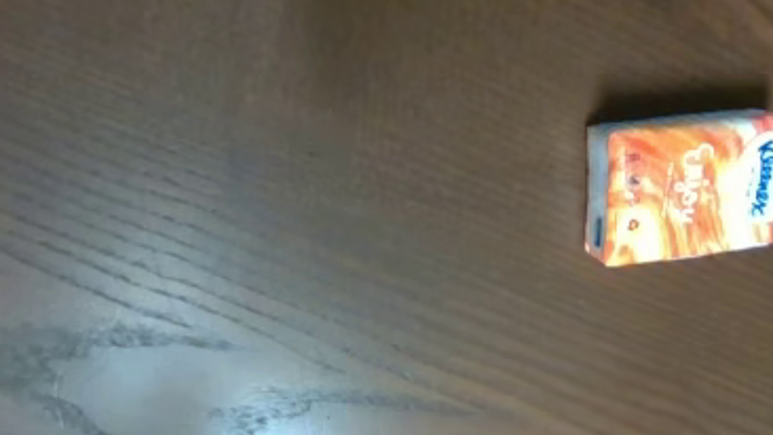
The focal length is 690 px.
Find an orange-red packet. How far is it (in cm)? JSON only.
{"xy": [683, 172], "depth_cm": 25.7}
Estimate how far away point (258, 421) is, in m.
0.291
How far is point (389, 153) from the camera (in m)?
0.266
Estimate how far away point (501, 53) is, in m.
0.261
